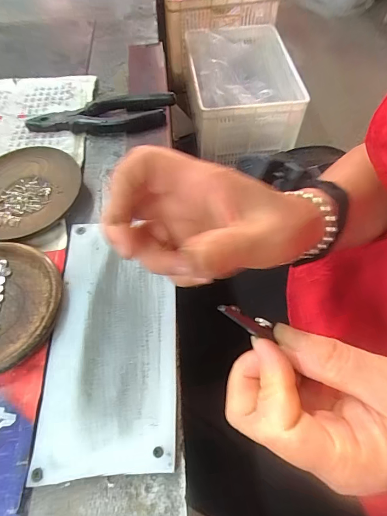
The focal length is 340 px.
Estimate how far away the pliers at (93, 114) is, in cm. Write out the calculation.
Opposite edges: (25, 122), (166, 114)
True size parallel to the image plane ~ 16.4 cm
Size in the image = sqrt((166 - 25)**2 + (122 - 114)**2) = 141 px
Distance from the camera = focal length * true size / size in the image = 340 * 16.4 / 141 = 39.5 cm
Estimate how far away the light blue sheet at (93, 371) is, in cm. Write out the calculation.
Opposite edges: (96, 223), (52, 484)
True size parallel to the image plane ~ 20.4 cm
Size in the image = sqrt((96 - 52)**2 + (484 - 223)**2) = 265 px
Distance from the camera = focal length * true size / size in the image = 340 * 20.4 / 265 = 26.2 cm
